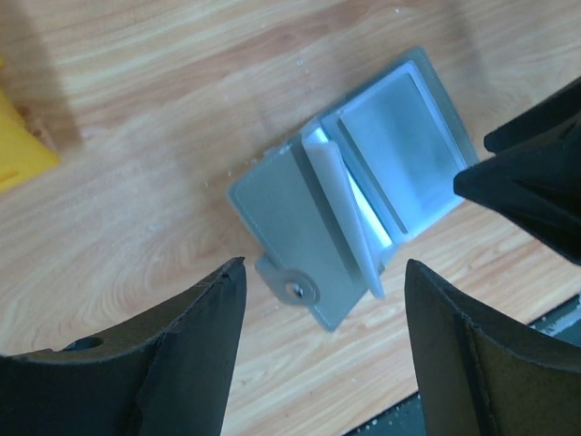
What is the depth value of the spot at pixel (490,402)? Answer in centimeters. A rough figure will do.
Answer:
The depth is 7 centimeters.
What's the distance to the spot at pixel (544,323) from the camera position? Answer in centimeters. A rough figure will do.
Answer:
31 centimeters or so.
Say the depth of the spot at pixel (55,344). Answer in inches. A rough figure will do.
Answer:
10 inches from the camera.
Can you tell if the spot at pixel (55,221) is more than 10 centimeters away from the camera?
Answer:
Yep.
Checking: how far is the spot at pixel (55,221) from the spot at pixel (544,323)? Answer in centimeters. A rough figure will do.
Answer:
The distance is about 36 centimeters.
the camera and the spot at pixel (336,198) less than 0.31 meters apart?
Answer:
Yep.
